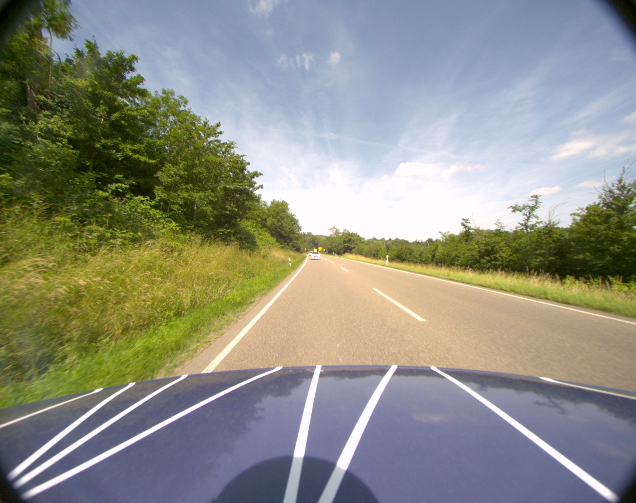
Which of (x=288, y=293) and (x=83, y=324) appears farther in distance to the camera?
(x=288, y=293)

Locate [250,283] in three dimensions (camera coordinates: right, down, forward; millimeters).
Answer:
(-3698, 1584, 11982)

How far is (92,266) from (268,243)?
26880mm

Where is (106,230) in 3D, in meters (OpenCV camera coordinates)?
(-7.03, -0.76, 7.38)

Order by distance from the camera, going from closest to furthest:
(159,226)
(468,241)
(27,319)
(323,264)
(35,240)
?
(27,319) < (35,240) < (159,226) < (323,264) < (468,241)

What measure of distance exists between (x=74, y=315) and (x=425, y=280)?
43.7 ft

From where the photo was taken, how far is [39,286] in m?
3.95

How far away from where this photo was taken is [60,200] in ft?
21.1

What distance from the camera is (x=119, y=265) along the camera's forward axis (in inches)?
233

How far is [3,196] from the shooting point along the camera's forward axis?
5.33 meters

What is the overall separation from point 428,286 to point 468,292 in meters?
1.68

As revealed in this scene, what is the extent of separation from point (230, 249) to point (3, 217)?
956 centimetres

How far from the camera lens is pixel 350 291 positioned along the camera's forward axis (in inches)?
363

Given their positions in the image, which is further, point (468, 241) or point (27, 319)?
point (468, 241)

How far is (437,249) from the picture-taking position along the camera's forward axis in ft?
112

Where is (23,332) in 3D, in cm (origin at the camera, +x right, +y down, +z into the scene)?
(-442, 117, 333)

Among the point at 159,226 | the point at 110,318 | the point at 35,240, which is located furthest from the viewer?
the point at 159,226

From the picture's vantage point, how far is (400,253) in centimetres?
3859

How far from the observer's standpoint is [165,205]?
12.3m

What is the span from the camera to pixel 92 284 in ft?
16.0

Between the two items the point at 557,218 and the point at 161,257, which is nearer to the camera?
the point at 161,257

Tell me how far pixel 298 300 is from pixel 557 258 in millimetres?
21729

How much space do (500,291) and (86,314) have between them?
11815mm
